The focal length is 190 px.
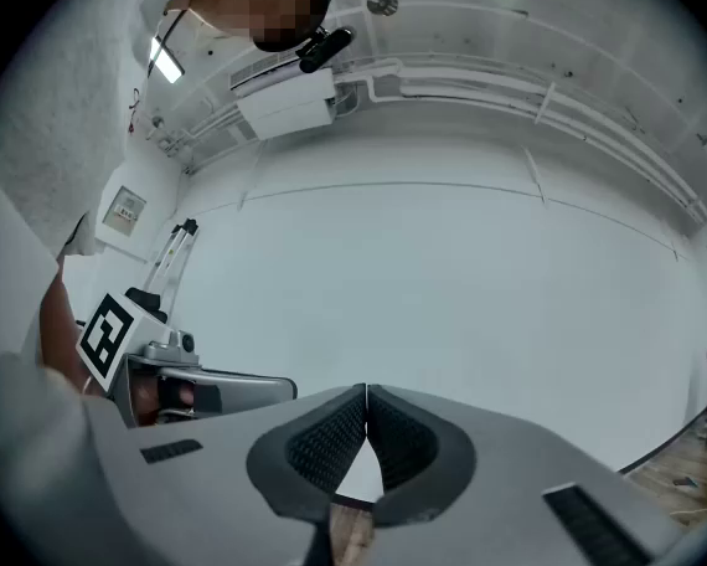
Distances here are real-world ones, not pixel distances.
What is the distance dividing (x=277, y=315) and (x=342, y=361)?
1.540ft

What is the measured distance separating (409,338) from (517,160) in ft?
5.145

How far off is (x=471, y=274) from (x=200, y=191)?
9.585 feet

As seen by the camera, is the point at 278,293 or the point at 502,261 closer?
the point at 502,261

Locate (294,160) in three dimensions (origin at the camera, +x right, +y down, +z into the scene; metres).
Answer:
(-0.545, -1.113, 1.513)

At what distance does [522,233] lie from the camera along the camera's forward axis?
83.9 cm

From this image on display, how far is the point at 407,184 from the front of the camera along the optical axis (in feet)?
3.681

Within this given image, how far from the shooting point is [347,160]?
1.333m

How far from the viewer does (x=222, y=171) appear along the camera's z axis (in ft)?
6.044

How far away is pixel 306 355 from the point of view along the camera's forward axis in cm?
93.6

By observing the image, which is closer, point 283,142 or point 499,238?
point 499,238

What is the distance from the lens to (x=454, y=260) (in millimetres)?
905

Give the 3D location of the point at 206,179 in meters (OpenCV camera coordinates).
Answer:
(-1.912, -1.344, 1.925)

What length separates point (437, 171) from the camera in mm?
1105

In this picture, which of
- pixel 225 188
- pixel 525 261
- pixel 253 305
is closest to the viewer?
pixel 525 261

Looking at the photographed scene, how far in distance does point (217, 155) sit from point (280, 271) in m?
2.140

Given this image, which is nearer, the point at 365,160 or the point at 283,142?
the point at 365,160

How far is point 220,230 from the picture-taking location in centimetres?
145.3

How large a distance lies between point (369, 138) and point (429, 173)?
2.248 ft

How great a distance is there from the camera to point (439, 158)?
1.144 metres

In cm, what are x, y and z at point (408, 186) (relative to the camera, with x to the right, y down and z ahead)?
(35.2, -62.8, 111.2)

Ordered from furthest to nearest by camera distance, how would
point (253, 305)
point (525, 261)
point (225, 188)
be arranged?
point (225, 188), point (253, 305), point (525, 261)

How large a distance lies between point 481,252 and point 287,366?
4.023 feet
